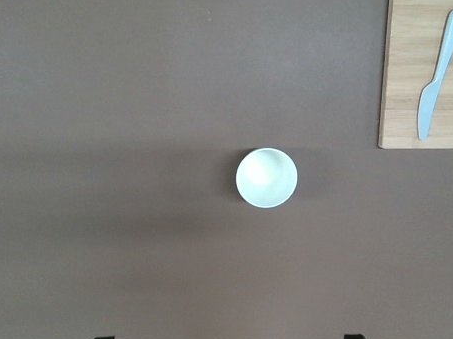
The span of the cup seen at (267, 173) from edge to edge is 82mm.
